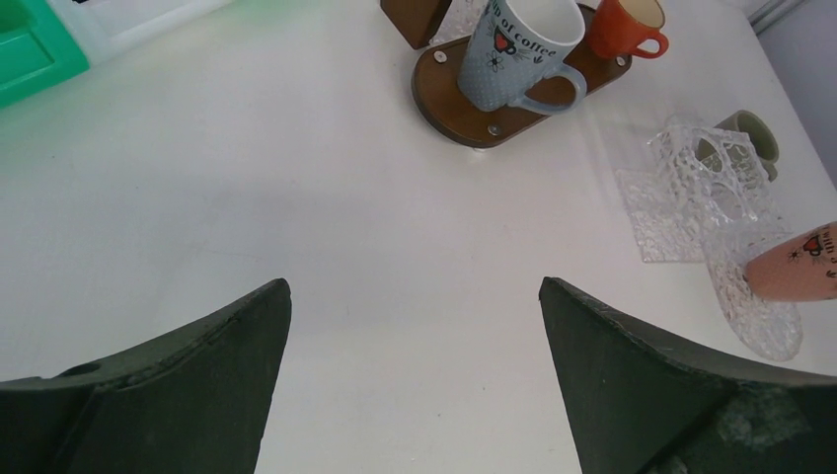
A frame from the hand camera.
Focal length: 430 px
Laterally, the mug at pixel x=527, y=35 lies away from the gripper tips by 2.8 in to the right.
To center on the brown tray at pixel x=478, y=128, the arm must translate right.
The photo places the brown tray at pixel x=478, y=128 at a depth of 13.6 in.
The z-distance from the camera to the mug at pixel x=527, y=35 is 10.8 in.
